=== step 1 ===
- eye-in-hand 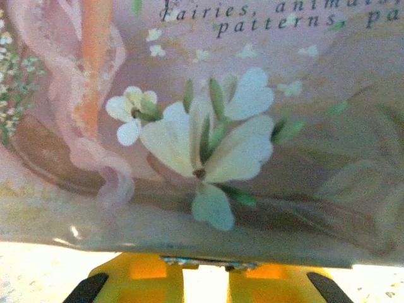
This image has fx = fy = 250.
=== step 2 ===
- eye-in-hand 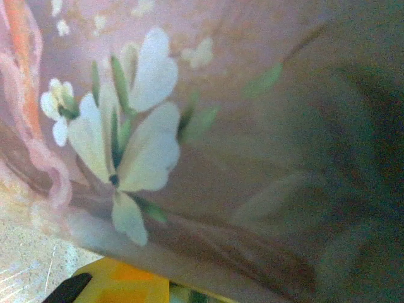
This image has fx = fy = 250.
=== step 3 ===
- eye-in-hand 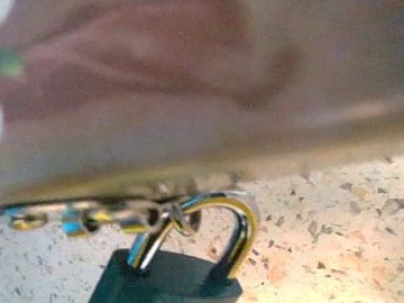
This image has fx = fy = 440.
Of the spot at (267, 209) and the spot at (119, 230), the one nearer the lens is the spot at (267, 209).
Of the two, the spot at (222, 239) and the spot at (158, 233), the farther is the spot at (222, 239).
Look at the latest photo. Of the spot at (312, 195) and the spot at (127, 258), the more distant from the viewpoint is the spot at (312, 195).
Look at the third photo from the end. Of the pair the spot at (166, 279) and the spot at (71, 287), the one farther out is the spot at (71, 287).
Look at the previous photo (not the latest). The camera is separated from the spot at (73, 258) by 0.22m.
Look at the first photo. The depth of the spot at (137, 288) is 0.06m.
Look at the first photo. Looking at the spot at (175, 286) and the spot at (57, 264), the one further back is the spot at (57, 264).
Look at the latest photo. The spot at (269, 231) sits 0.12m from the camera.
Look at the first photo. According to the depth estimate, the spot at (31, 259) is 0.16m from the camera.
